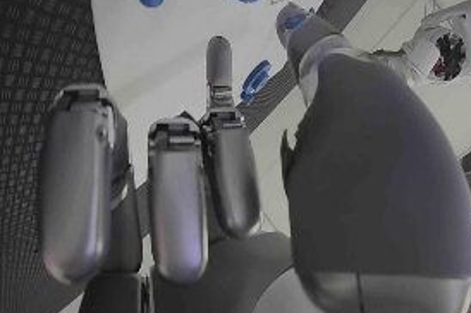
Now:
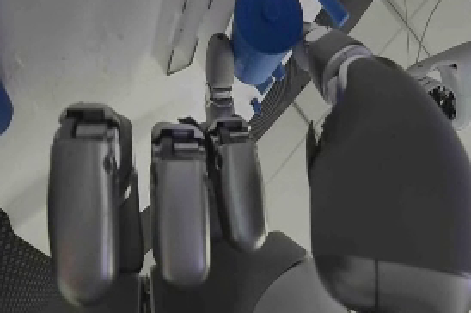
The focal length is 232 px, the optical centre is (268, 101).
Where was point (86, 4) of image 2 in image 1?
out of view
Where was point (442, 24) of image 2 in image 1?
out of view
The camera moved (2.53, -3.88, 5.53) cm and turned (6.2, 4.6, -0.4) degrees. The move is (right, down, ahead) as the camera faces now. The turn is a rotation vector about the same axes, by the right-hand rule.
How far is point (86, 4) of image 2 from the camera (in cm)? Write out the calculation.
In image 1: out of view, so can't triangulate
Depth: about 6.9 cm
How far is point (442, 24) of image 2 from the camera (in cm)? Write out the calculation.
In image 1: out of view, so can't triangulate
Depth: about 108.4 cm
